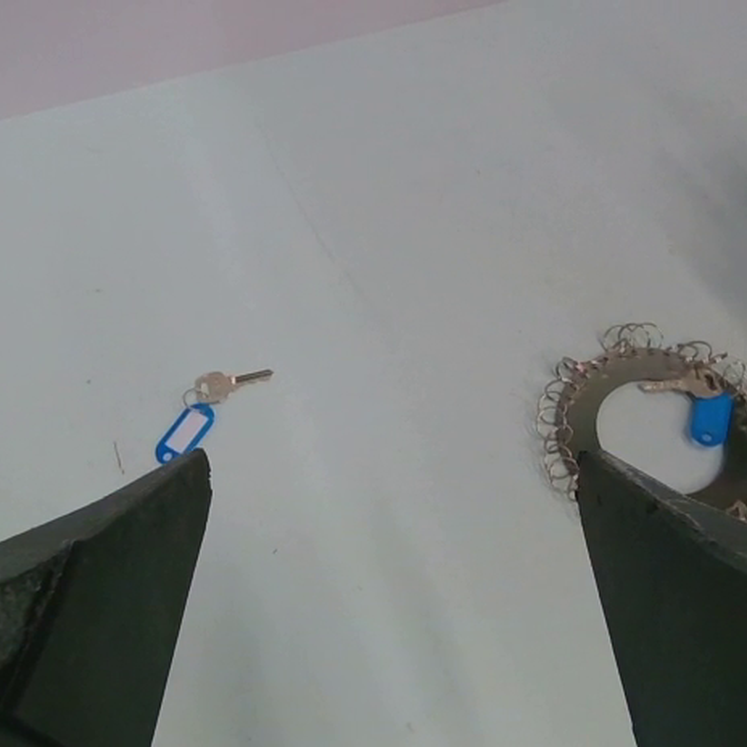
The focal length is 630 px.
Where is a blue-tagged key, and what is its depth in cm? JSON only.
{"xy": [712, 411], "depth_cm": 42.4}
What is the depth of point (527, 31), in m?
0.653
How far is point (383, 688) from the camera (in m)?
0.343
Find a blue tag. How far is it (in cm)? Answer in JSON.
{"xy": [193, 422], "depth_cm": 42.2}
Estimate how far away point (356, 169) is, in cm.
54.8
